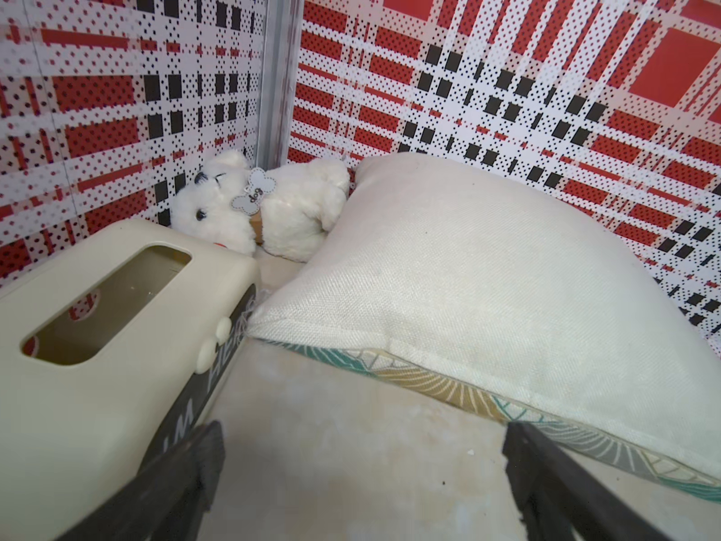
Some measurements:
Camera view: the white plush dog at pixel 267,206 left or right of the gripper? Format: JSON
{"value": "left"}
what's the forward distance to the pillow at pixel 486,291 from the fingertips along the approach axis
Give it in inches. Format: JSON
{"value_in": 5.0}
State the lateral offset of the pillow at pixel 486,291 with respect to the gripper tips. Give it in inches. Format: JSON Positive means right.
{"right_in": 3.5}
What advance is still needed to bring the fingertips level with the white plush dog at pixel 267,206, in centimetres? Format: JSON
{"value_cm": 29.2}
